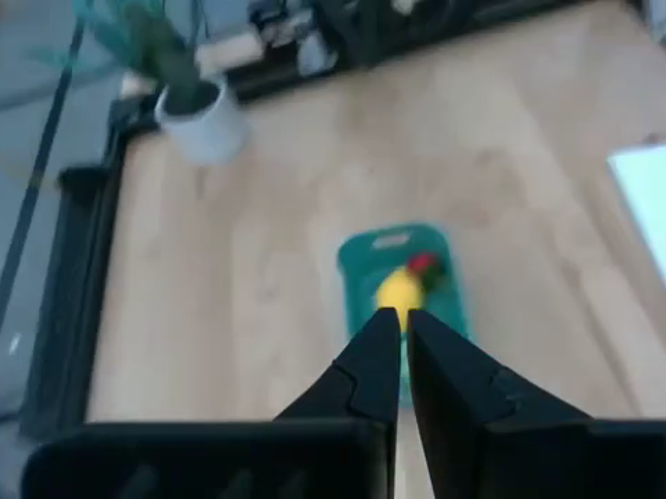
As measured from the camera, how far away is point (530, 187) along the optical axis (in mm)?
463

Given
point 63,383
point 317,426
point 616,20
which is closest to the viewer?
point 317,426

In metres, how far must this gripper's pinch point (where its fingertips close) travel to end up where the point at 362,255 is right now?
0.324

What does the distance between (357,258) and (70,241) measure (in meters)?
0.398

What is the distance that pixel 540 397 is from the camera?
62 millimetres

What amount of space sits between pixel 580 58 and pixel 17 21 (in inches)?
139.81

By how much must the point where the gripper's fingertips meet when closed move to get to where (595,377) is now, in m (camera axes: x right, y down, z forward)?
(0.200, 0.086, 0.246)

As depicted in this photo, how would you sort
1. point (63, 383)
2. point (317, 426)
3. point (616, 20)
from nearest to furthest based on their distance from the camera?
point (317, 426) < point (63, 383) < point (616, 20)

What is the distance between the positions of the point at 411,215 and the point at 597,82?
28.3cm

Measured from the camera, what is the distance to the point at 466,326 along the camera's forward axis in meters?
0.388

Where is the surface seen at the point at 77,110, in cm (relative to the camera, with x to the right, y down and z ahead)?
(-126.2, -69.0, 230.5)

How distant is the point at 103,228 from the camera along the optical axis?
584 millimetres

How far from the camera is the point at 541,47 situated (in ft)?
1.855

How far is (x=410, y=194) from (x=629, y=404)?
287 mm

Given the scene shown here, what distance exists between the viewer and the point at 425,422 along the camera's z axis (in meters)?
0.087

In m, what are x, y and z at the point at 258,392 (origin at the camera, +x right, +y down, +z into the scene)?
(-0.069, 0.136, 0.428)

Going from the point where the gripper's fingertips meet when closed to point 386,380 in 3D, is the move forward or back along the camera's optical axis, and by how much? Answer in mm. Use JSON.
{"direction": "back", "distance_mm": 39}

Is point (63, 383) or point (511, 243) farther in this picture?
point (63, 383)

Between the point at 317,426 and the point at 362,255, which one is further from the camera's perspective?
the point at 362,255

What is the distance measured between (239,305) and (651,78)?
0.536 metres

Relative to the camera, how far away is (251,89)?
648 mm

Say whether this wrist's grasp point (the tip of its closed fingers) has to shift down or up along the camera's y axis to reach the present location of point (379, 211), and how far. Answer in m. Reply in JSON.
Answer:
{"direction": "up", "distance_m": 0.063}

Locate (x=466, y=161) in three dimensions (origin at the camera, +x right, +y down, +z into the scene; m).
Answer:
(0.153, -0.100, 0.503)

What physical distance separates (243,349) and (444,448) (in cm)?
40.2

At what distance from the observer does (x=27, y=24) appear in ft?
9.579

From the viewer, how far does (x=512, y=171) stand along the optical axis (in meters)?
0.480

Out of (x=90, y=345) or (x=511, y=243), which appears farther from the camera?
(x=90, y=345)
